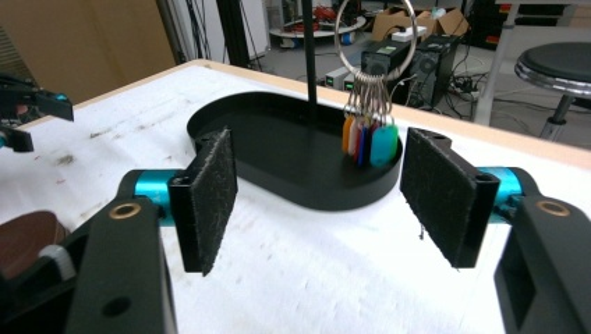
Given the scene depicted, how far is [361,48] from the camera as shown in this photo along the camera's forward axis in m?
2.685

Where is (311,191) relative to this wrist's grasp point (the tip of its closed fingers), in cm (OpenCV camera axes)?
(0.7, 1.7, 17.8)

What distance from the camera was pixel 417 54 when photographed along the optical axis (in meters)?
1.588

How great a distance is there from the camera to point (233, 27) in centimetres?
140.8

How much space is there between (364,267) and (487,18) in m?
2.838

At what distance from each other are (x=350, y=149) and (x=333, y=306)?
17.7 centimetres

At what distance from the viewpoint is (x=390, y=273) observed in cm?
24.4

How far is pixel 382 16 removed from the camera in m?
2.417

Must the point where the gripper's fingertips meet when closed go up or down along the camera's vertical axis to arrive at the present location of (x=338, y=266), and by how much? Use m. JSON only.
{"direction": "down", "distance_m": 0.077}

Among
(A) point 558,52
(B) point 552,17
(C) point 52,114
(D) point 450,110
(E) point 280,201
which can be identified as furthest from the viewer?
(B) point 552,17

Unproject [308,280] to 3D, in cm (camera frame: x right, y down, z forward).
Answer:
(1.1, 9.3, 24.6)

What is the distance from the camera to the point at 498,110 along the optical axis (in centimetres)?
165.8

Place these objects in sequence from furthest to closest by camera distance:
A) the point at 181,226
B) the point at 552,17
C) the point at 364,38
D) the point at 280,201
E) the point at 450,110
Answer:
the point at 364,38 → the point at 552,17 → the point at 450,110 → the point at 280,201 → the point at 181,226

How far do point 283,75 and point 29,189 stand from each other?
208.2 cm

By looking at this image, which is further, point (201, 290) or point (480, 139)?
point (480, 139)

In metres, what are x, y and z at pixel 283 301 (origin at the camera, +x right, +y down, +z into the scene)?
(-0.009, 0.104, 0.234)

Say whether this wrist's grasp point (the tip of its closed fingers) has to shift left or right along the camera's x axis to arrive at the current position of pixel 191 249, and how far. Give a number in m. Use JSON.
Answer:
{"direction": "left", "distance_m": 0.036}

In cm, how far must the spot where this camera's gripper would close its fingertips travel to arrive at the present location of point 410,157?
3.5

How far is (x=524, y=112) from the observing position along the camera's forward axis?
1.613 metres

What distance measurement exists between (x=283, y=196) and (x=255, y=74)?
16.64 inches

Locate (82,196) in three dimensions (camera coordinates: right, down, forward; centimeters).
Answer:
(-25.3, 3.6, 35.8)

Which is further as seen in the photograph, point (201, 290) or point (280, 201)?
point (280, 201)

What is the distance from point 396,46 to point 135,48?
1475mm

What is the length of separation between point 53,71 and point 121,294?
200.1cm

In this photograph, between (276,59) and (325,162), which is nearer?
(325,162)

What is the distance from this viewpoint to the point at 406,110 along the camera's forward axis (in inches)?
18.53

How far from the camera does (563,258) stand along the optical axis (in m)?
0.055
